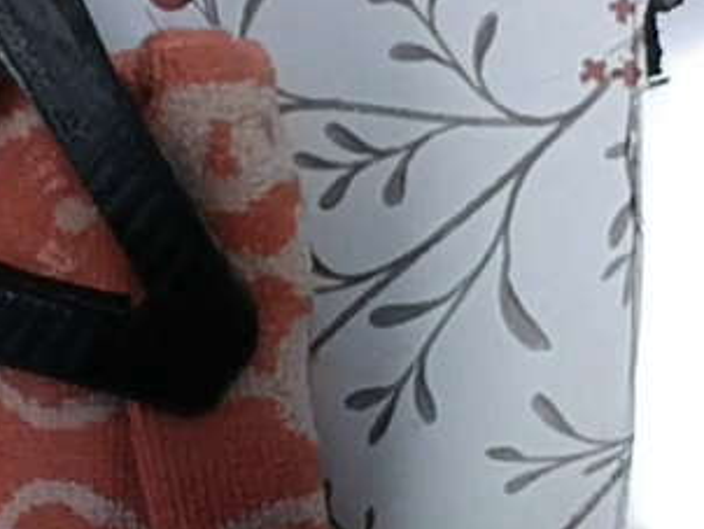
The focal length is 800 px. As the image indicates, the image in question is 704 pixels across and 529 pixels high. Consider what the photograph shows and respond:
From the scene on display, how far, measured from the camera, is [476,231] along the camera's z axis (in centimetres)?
10.9

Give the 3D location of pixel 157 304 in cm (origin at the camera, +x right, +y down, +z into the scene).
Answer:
(-2.3, 0.5, 9.4)

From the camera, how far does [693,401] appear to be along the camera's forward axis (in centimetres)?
10.4

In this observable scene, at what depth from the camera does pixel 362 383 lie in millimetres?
112

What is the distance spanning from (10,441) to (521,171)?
0.086 m

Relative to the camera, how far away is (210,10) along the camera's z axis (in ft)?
0.408

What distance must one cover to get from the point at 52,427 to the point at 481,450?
0.062m

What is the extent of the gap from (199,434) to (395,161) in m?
0.047

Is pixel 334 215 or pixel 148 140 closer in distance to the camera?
pixel 148 140

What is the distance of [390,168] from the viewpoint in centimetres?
11.4

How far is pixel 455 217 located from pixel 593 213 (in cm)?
1.9

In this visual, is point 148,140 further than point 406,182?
No

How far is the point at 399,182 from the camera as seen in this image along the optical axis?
0.371ft

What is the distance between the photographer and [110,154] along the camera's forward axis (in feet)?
0.288

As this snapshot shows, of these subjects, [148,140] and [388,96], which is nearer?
[148,140]

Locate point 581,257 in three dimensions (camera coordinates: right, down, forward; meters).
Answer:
(0.031, -0.001, 0.105)

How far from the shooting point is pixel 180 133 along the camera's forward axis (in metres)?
0.099

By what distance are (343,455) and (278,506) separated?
0.050 feet

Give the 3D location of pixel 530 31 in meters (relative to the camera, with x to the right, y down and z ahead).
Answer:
(0.026, -0.034, 0.110)

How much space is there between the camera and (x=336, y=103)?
0.117 meters

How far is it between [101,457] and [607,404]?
71 mm
